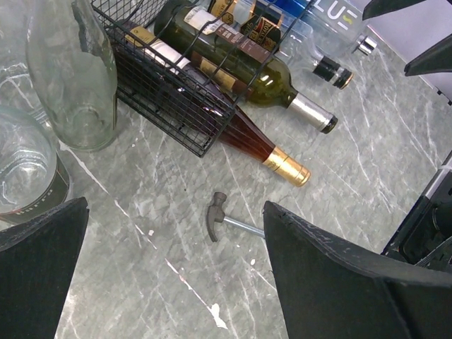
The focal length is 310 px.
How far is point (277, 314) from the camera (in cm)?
39.7
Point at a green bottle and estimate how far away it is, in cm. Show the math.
Pixel: (182, 18)
Edges: (232, 92), (261, 47)
Apparent size = √((261 - 232)² + (92 - 47)²) = 54 px
Actual size ≈ 7.1 cm
Distance from the camera = focal length · actual size / apparent size = 310 · 7.1 / 54 = 40.8 cm
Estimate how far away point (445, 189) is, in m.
0.51
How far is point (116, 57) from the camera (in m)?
0.39
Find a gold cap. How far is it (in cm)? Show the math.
Pixel: (280, 162)
Edges: (270, 155), (306, 181)
Apparent size = √((306 - 270)² + (181 - 155)²) = 44 px
Actual size ≈ 6.2 cm
Distance from the camera = focal length · actual size / apparent size = 310 · 6.2 / 44 = 43.7 cm
